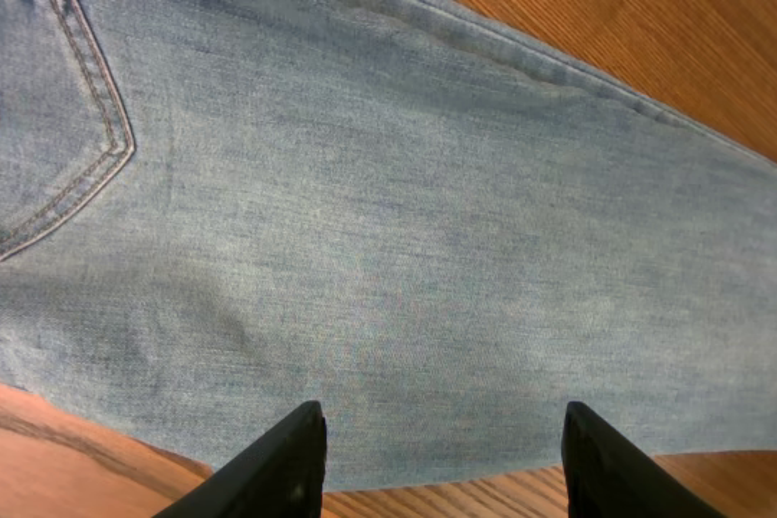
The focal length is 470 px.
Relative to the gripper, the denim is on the left.
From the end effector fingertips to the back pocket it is 204 millimetres.
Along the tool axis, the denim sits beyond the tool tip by 140 millimetres.
